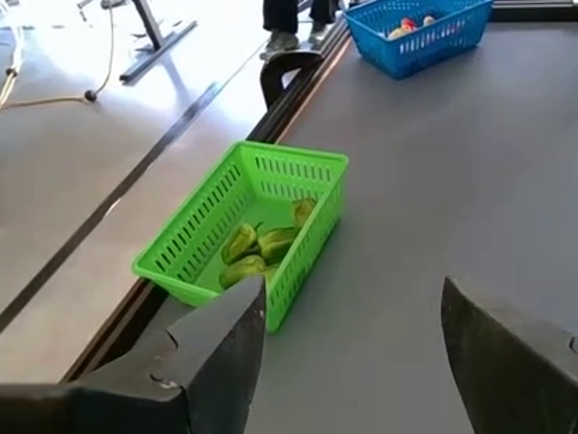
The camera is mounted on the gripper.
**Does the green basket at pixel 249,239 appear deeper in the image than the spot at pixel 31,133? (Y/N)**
N

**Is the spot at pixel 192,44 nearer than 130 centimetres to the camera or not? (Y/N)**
N

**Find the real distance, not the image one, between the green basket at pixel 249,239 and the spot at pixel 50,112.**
My estimate is 288.4 centimetres.

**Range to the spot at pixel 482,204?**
The spot at pixel 482,204 sits about 37.5 centimetres away.

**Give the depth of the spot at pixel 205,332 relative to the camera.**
The spot at pixel 205,332 sits about 7.4 centimetres away.

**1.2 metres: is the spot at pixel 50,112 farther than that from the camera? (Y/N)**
Y

